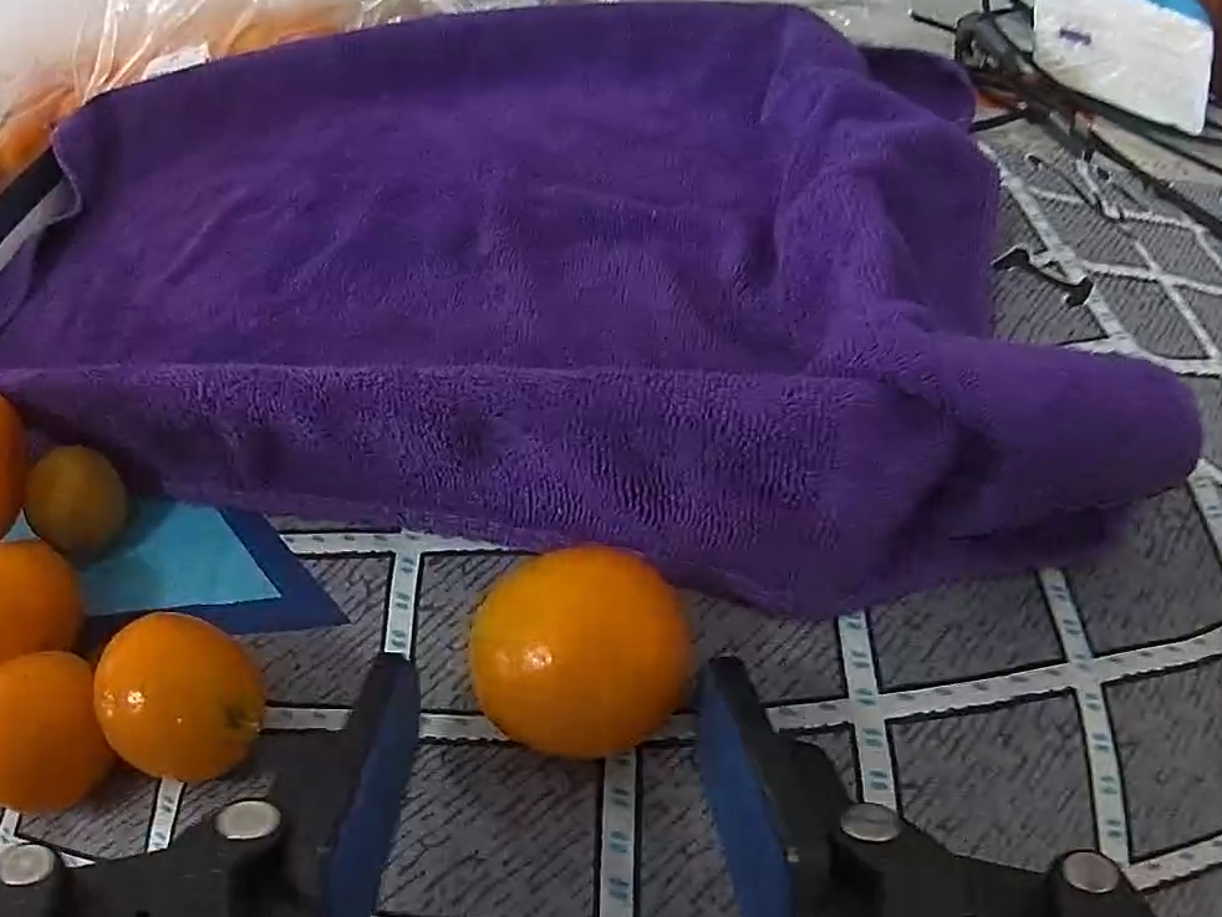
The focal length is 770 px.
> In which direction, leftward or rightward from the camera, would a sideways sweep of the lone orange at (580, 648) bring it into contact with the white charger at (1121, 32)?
rightward
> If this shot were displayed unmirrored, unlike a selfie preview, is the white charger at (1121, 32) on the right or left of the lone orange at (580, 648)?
right
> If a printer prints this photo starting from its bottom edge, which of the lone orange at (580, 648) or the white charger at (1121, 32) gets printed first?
the lone orange
